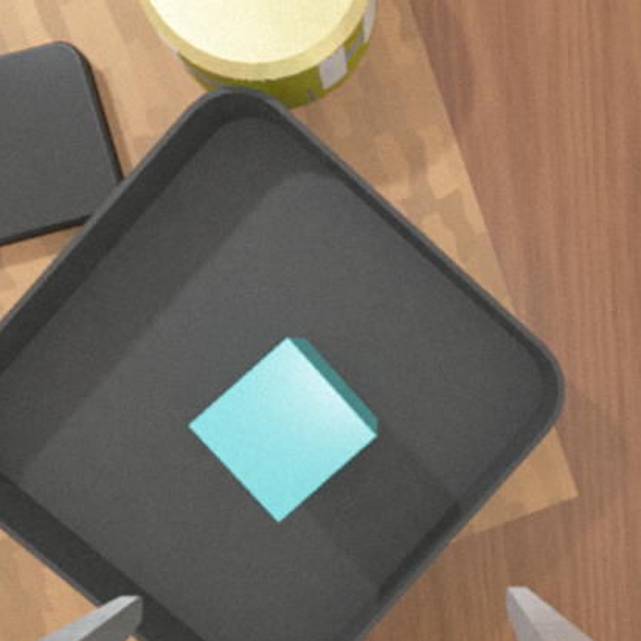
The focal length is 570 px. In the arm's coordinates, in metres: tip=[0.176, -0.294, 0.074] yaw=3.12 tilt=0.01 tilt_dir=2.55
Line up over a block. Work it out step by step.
Block: at (287, 426)
Spot straight below the gripper: (343, 523)
Offset right in the image ≈ -0.015 m
Offset up in the image ≈ 0.048 m
Image right, in the arm's axes = (cos(yaw), sin(yaw)) = (cos(3.12), sin(3.12)) = (-1.000, 0.022)
Image up, in the arm's axes = (-sin(yaw), cos(yaw)) = (-0.022, -1.000)
Move = offset right * image right + offset up * image up = -0.015 * (-1.000, 0.022) + 0.048 * (-0.022, -1.000) = (0.014, -0.048) m
New position = tip + move = (0.176, -0.294) + (0.014, -0.048) = (0.190, -0.342) m
Length of the move = sqrt(0.014^2 + (-0.048)^2) = 0.050 m
Lined up before the move (within 0.02 m)? 0.050 >= 0.02, so no
